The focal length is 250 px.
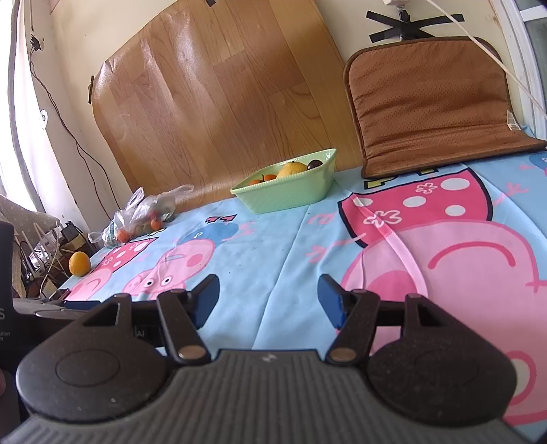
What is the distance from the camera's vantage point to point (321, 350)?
0.147 meters

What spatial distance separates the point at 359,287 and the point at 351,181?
25.5 centimetres

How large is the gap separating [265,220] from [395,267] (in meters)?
0.230

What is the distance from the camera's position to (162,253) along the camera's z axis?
420mm

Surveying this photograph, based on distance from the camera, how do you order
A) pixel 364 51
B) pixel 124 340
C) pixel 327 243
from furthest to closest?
pixel 364 51 → pixel 327 243 → pixel 124 340

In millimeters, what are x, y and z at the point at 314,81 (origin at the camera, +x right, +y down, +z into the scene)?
(91, -278, 449)

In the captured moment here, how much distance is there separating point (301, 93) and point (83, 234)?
0.854m

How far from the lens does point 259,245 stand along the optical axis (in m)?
0.312

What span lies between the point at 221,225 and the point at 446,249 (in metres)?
0.349

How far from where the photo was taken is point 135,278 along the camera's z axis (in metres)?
0.364

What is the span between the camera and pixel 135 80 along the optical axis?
55.7 centimetres

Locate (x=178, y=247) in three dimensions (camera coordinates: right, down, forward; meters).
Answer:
(-0.154, 0.046, 0.419)

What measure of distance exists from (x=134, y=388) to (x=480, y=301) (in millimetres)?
182

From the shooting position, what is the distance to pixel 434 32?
1.032ft

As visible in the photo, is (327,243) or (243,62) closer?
(327,243)

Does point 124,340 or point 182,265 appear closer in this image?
point 124,340

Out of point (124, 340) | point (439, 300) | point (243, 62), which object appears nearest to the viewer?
point (124, 340)

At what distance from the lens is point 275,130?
0.537 m

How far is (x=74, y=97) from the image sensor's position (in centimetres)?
66.2

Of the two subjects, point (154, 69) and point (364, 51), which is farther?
point (154, 69)

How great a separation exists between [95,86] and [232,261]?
2.553 ft

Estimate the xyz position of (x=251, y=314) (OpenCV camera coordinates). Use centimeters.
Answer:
(-1.4, 7.9, 20.4)

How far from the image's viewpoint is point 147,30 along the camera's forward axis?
18.59 inches
